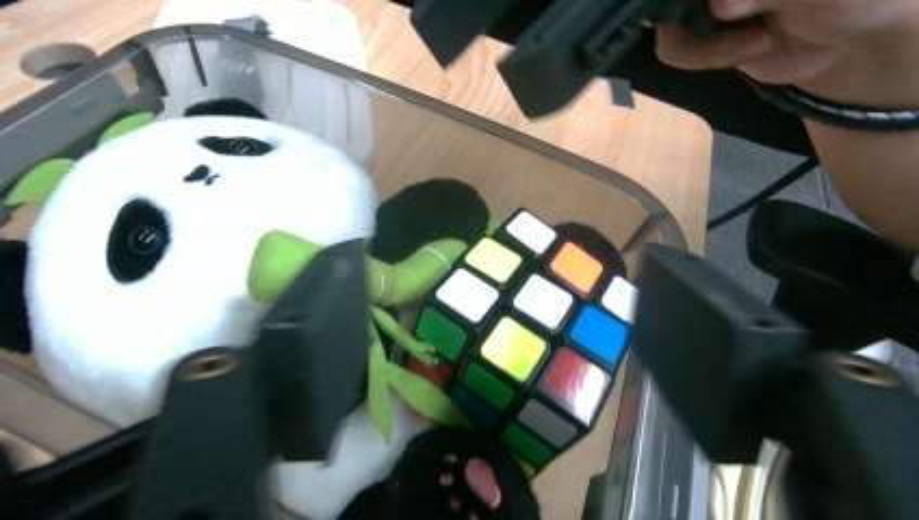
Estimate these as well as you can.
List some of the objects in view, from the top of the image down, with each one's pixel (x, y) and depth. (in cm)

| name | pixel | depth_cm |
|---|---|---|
| clear plastic bin | [640, 204] | 18.7 |
| panda plush toy | [137, 258] | 14.5 |
| black chair | [852, 287] | 34.3 |
| rubik's cube | [529, 330] | 13.1 |

